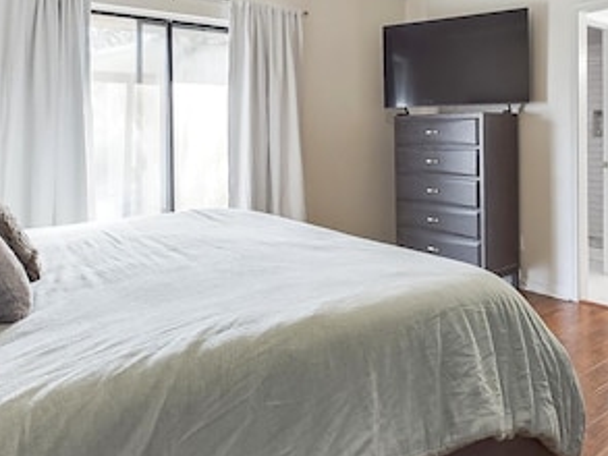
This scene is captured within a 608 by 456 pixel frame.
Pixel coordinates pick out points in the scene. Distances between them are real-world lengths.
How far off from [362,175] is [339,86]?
0.74 m

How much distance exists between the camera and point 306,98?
4.12m

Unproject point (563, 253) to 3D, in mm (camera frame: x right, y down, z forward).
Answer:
(1765, 157, 3757)

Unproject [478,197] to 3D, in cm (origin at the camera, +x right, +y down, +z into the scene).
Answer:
(118, -22, 370)

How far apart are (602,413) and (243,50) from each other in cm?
285

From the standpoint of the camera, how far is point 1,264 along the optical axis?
4.52ft

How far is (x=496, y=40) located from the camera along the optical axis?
11.9 ft

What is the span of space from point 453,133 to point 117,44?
88.2 inches

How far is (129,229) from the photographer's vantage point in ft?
7.84

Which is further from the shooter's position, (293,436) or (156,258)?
(156,258)

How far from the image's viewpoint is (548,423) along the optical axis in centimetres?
156

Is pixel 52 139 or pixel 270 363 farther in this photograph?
pixel 52 139

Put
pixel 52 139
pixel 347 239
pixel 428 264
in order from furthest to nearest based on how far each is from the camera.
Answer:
pixel 52 139 → pixel 347 239 → pixel 428 264

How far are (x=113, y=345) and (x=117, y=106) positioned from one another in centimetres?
261

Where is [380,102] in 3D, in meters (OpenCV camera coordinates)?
(0.65, -1.06, 4.58)

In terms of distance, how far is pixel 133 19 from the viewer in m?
3.46

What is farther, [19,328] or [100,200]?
[100,200]

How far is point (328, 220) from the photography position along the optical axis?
14.5 ft

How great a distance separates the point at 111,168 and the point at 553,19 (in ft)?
9.72

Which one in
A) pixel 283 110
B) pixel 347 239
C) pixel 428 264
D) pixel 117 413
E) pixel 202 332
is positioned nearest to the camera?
pixel 117 413

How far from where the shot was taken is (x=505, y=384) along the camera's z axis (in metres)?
1.49

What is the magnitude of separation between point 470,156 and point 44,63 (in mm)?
2597

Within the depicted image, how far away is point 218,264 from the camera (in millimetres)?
1799
